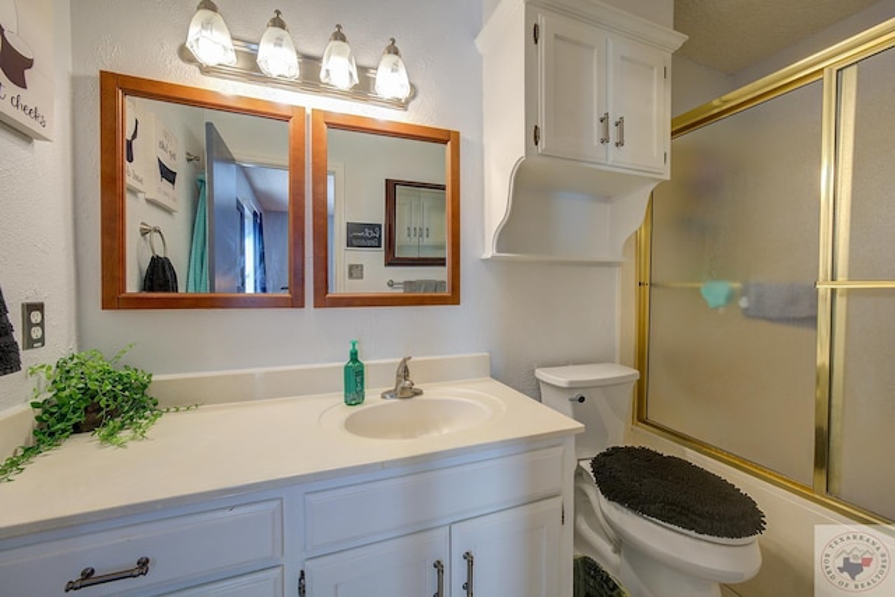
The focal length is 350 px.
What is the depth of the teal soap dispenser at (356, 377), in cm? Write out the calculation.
Endpoints: (354, 339), (354, 405)
Real span ~ 21.1 cm
Span in pixels = 405 - 339 = 66 px
Distance = focal length * real span / span in pixels = 350 * 21.1 / 66 = 111.9 cm
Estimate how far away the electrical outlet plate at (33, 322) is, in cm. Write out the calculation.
Endpoints: (33, 301), (33, 349)
Real span ~ 11.2 cm
Span in pixels = 349 - 301 = 48 px
Distance = focal length * real span / span in pixels = 350 * 11.2 / 48 = 81.7 cm
